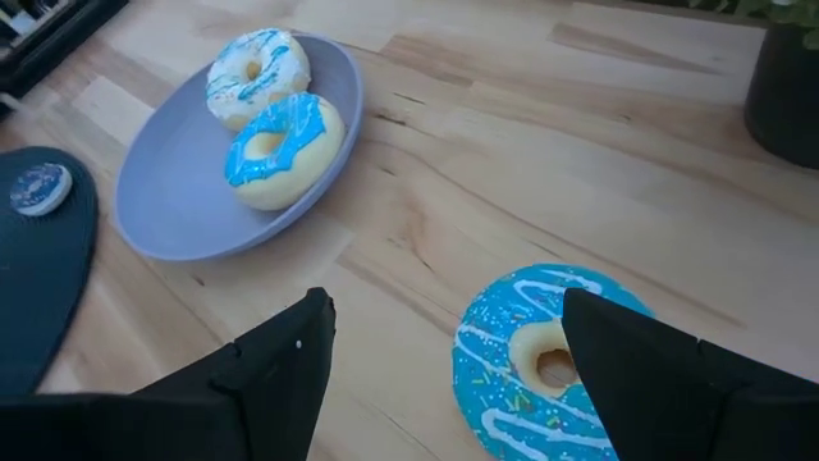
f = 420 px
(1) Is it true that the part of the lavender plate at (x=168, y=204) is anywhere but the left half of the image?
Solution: no
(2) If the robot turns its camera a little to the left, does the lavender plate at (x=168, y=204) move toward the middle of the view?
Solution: yes
